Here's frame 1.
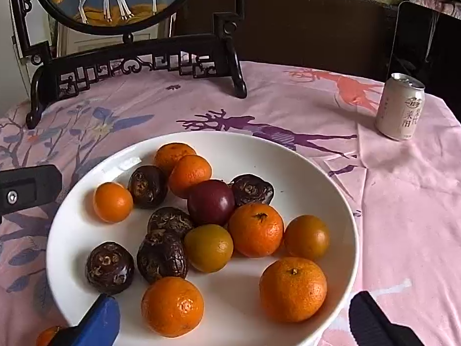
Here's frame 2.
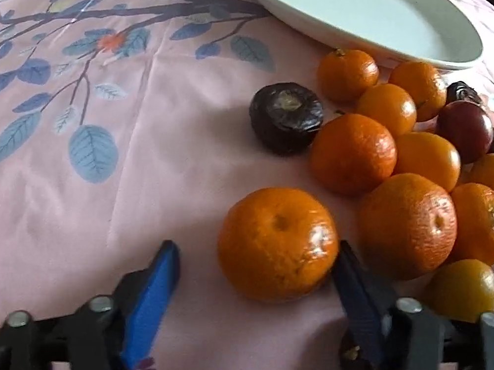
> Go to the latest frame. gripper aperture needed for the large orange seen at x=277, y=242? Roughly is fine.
Best guess: 43 mm.
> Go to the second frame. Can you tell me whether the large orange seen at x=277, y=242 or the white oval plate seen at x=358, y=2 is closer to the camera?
Closer: the large orange
